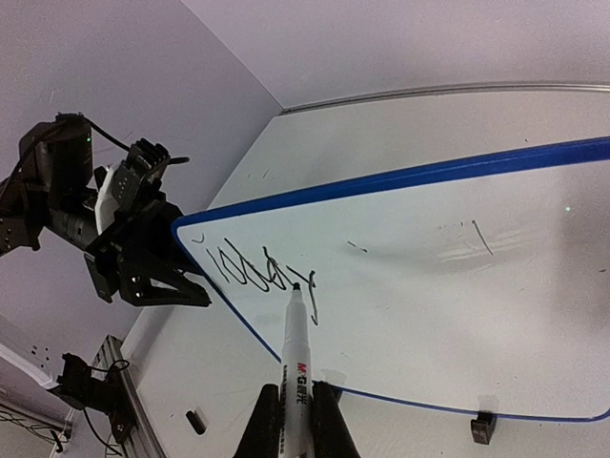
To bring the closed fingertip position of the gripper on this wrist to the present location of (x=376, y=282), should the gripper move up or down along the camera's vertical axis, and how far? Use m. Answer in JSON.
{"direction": "up", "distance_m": 0.025}

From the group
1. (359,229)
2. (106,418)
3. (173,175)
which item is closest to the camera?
(359,229)

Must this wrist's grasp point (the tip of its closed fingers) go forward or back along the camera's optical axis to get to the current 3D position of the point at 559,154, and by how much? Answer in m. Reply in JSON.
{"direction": "back", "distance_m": 0.018}

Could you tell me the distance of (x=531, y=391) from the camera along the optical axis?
159mm

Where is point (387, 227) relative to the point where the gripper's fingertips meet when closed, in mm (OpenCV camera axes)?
(35, -53, 37)

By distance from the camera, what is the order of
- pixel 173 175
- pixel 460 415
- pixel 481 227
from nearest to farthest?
pixel 481 227 → pixel 460 415 → pixel 173 175

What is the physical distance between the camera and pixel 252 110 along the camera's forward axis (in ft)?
2.72

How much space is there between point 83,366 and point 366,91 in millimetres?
785

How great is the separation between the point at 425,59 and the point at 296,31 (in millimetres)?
266

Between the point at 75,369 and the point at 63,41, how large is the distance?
673mm

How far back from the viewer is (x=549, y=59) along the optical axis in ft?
1.08

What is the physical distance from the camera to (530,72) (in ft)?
1.21

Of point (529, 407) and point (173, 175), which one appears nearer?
point (529, 407)

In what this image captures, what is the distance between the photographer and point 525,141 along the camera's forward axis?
1.061ft

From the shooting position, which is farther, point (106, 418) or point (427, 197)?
point (106, 418)

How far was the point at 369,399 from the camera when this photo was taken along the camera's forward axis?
0.924 feet

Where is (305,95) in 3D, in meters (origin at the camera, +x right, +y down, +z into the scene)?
(0.022, -0.336, 0.771)

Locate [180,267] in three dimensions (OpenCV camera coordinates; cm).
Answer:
(-9.8, 3.1, 26.3)

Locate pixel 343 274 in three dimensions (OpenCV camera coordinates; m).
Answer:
(0.024, 0.022, 0.167)

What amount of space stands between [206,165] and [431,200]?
2.418ft

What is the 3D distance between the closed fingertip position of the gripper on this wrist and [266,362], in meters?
0.32

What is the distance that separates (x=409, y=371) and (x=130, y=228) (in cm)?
24.6

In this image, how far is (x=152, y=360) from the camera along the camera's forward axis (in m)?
0.56

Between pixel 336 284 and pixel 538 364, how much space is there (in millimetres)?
128

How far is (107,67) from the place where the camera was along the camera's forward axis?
1.913 feet

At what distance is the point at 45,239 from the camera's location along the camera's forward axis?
1.864 feet

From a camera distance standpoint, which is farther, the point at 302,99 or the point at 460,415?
the point at 302,99
